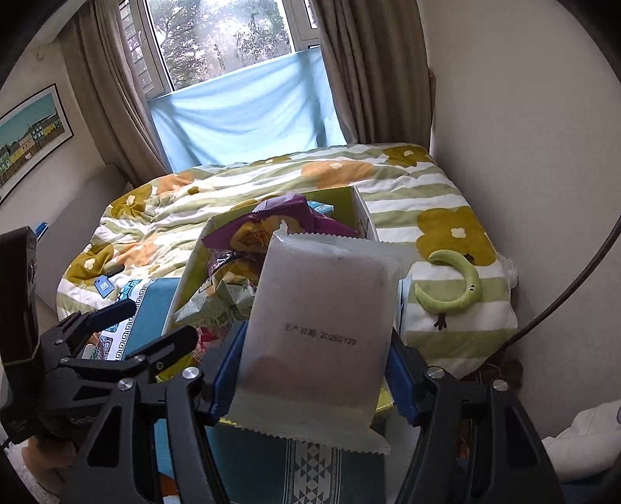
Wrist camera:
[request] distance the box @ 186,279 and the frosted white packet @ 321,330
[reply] roughly 244 millimetres
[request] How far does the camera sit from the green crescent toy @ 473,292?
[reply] roughly 468 millimetres
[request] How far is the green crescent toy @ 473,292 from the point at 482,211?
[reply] roughly 510 millimetres
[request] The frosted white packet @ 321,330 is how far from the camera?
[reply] roughly 92 millimetres
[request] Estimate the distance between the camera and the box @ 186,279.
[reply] roughly 274 millimetres
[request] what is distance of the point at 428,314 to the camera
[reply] roughly 499 millimetres
